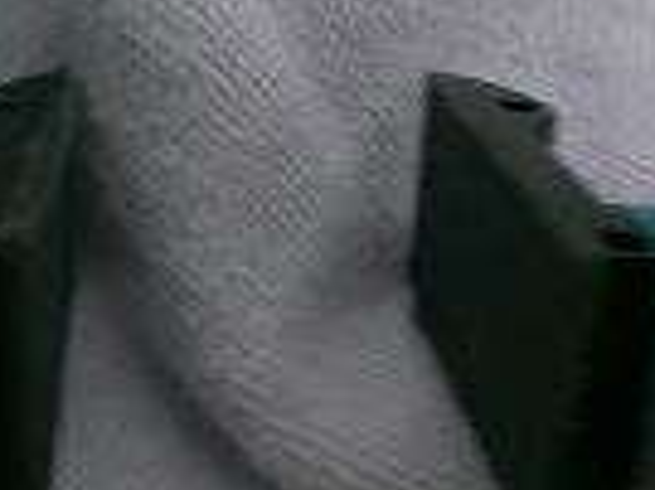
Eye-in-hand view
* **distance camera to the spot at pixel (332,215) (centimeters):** 10.5
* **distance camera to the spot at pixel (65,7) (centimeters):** 9.8
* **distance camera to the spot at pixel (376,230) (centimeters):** 11.0
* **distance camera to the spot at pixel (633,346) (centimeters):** 7.9
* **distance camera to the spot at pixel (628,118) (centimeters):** 11.5
